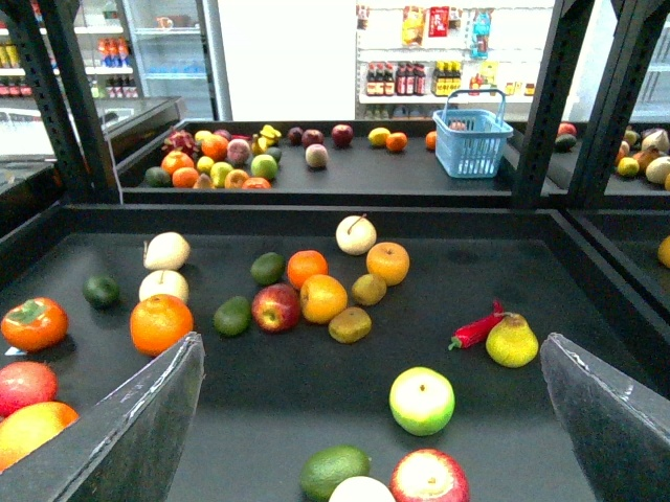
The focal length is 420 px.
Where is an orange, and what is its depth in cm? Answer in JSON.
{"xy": [307, 267], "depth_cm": 78.1}
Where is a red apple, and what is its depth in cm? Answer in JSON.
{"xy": [275, 306], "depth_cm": 68.1}
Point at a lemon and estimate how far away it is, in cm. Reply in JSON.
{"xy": [512, 343], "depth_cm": 61.4}
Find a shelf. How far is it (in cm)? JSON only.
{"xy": [586, 283], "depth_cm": 79.8}
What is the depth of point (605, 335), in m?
0.705
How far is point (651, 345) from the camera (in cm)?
62.4
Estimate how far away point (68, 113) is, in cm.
93.7
